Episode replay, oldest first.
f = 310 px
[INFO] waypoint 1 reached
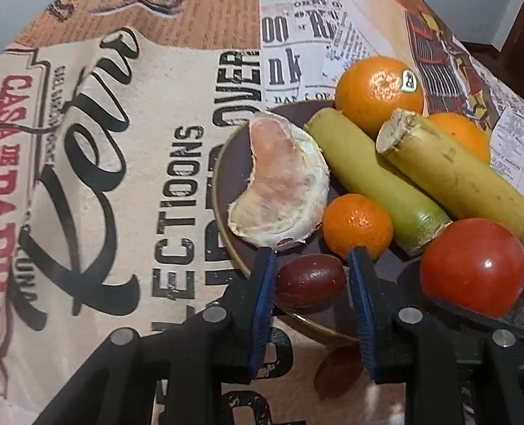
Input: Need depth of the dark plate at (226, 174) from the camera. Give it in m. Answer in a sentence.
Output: It's about 0.178 m away.
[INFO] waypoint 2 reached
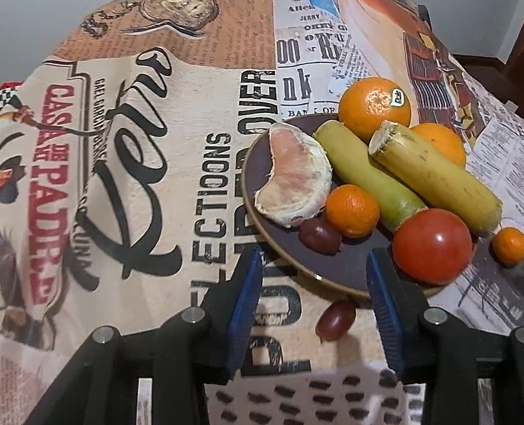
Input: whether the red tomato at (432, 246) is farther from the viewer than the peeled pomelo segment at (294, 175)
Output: nope
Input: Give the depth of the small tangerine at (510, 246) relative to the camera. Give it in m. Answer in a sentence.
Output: The depth is 0.193 m.
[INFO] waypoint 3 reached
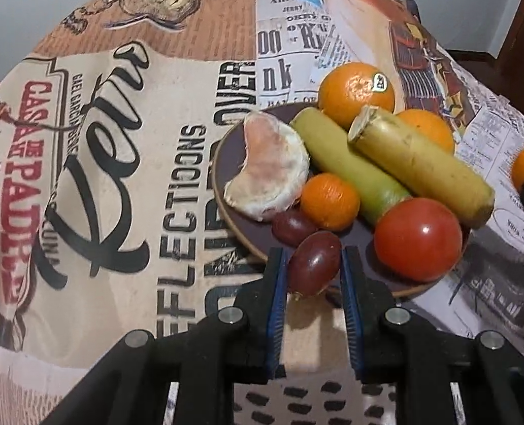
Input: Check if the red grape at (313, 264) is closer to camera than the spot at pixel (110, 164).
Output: yep
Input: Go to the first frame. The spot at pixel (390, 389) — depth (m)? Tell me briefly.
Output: Roughly 0.132 m from the viewpoint.
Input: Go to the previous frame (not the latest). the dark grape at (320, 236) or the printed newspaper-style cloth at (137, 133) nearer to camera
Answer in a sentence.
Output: The dark grape is the nearer one.
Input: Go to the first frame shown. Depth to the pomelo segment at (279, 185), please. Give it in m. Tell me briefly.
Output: 0.168 m or so.
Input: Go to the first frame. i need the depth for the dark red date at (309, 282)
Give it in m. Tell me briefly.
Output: Estimated at 0.115 m.
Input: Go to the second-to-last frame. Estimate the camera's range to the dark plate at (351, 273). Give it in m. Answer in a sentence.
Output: I'd say 0.188 m.
